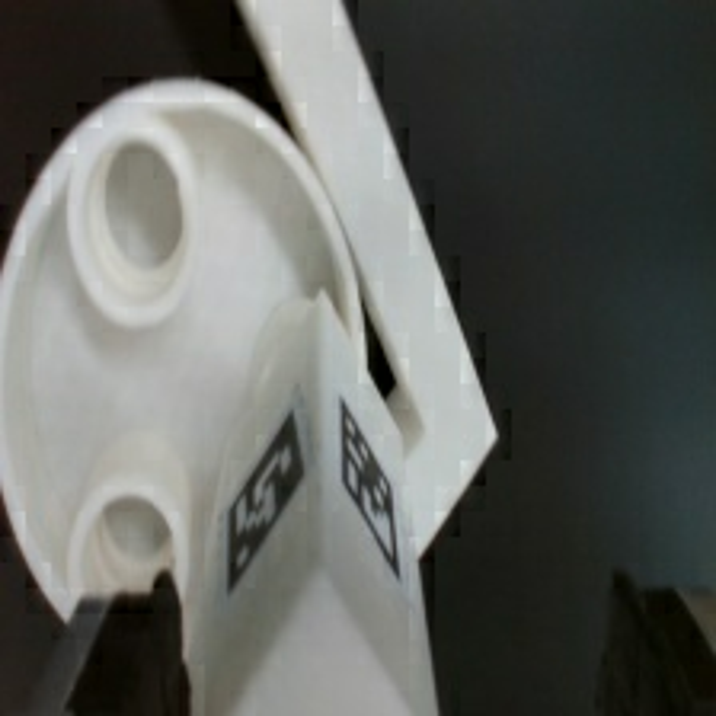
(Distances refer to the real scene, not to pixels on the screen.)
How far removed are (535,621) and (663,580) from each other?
0.07m

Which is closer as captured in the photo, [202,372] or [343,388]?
[343,388]

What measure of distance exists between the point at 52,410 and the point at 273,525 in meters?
0.10

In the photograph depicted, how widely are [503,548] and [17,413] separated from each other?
7.03 inches

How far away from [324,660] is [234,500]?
0.04 metres

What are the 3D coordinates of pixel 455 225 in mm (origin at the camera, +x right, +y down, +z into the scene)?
(35, -27, 191)

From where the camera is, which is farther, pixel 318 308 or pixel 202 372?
pixel 202 372

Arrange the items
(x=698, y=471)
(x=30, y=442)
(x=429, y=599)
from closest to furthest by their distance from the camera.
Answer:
1. (x=30, y=442)
2. (x=429, y=599)
3. (x=698, y=471)

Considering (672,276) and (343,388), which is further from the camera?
(672,276)

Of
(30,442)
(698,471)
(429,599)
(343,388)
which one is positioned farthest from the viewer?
(698,471)

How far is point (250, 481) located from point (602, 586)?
0.625ft

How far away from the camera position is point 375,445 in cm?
12.6

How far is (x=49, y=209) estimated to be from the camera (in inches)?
5.17

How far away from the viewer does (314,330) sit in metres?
0.13

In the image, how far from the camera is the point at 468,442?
17.2 centimetres

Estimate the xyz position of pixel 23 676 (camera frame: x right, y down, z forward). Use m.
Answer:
(-0.118, 0.063, 0.175)

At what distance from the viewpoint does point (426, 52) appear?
0.586 ft

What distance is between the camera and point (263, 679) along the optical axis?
8.0 cm

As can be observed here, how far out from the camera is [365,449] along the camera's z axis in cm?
11.9

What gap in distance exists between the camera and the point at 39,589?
0.563ft

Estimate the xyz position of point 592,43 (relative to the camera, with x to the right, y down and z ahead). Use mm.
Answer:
(89, -67, 196)

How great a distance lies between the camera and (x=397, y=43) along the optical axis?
0.18 metres

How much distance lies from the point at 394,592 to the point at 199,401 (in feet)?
0.30
